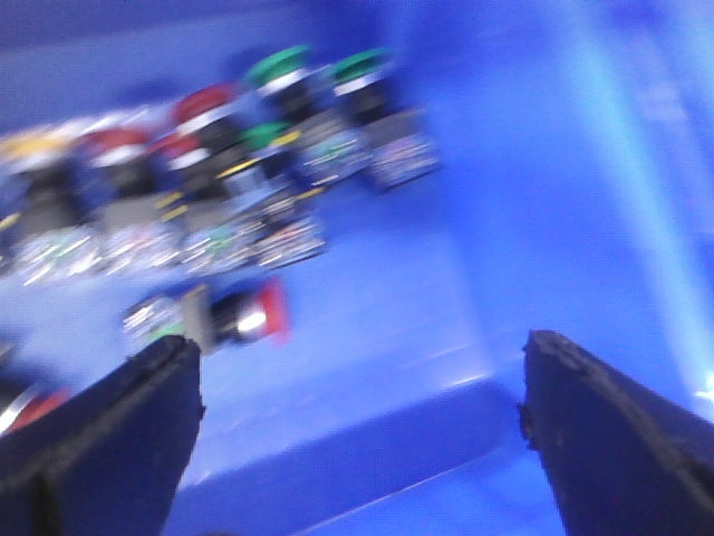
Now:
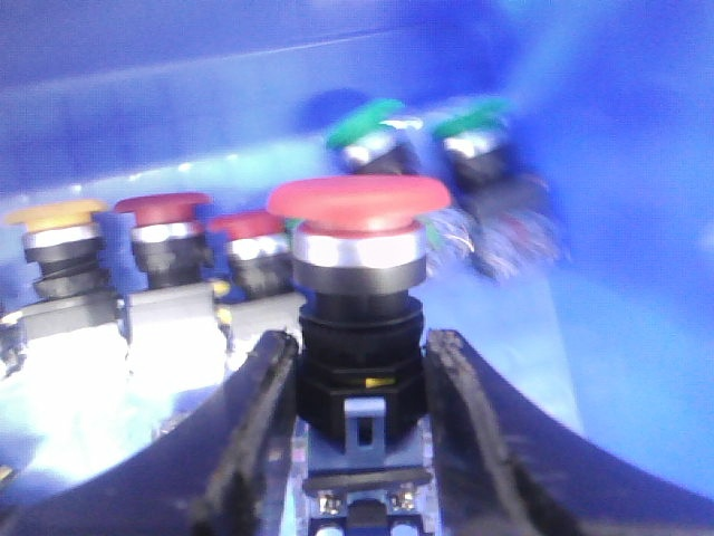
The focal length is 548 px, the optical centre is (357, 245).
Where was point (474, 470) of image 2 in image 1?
on the gripper
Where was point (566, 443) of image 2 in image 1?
on the gripper
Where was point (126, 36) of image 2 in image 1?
out of view
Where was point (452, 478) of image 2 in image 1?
on the gripper
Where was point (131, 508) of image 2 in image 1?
on the gripper
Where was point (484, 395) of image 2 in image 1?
on the gripper
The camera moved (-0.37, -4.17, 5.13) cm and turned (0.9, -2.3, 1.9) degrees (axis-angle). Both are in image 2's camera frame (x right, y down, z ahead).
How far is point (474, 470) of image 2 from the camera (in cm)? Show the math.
Same point in image 1: it moves with the camera, so can't triangulate
Depth by eye ≈ 7.9 cm
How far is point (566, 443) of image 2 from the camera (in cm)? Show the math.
Same point in image 1: it moves with the camera, so can't triangulate
Depth by eye ≈ 7.1 cm
